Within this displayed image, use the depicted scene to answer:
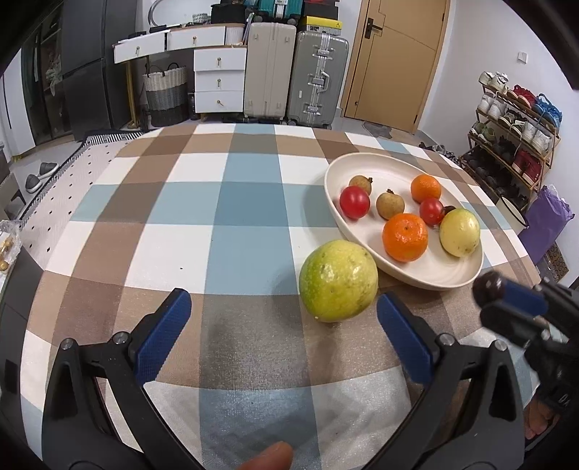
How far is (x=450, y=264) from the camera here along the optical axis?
18.0cm

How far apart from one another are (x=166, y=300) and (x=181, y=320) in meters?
0.01

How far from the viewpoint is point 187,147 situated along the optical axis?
0.907 feet

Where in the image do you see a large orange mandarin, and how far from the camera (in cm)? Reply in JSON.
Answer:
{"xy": [405, 237], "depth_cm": 15.7}

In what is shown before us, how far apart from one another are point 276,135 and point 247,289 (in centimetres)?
25.8

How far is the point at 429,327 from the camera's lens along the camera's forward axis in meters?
0.07

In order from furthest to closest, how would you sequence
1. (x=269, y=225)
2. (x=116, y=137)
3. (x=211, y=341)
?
(x=116, y=137) → (x=269, y=225) → (x=211, y=341)

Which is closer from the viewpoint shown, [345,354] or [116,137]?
[345,354]

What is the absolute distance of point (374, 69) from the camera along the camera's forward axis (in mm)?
1546

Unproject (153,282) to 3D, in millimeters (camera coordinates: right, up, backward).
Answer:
(-95, -41, -139)

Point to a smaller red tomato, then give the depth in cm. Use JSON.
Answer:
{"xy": [431, 212], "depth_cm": 20.2}

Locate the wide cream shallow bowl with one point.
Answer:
(427, 278)

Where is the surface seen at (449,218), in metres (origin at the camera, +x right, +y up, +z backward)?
(0.167, 0.008, -0.177)

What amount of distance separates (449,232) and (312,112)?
1.46 m

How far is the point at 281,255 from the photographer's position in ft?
0.57

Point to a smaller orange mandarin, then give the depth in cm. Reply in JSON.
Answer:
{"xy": [426, 188], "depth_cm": 21.8}

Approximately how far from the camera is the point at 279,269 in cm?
16.3

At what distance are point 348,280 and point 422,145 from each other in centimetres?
190.1

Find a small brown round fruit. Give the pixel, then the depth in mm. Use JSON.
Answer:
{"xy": [361, 183], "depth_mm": 212}

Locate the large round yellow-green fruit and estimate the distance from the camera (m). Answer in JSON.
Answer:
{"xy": [338, 281], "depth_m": 0.110}

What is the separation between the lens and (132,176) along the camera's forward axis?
22.2 cm

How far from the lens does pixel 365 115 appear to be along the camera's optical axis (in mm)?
1907

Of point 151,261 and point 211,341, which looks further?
point 151,261
